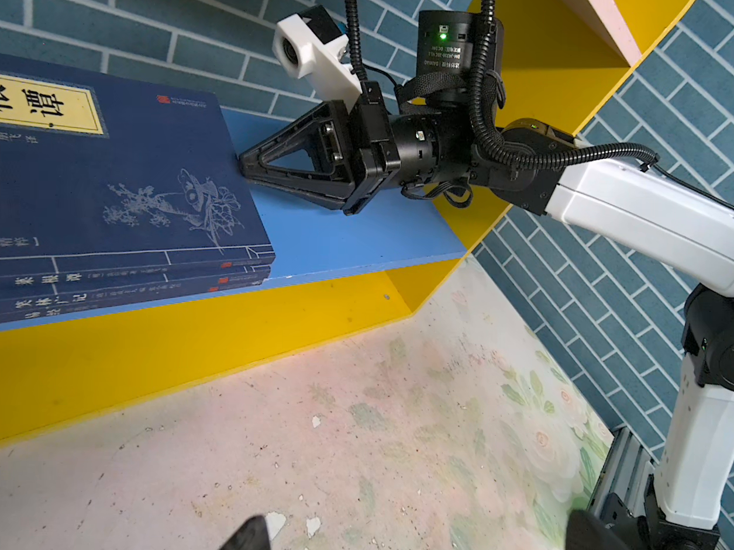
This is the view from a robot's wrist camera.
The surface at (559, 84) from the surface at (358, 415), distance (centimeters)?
40.7 cm
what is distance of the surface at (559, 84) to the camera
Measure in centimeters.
41.3 cm
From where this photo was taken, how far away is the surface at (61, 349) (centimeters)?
34.5 cm
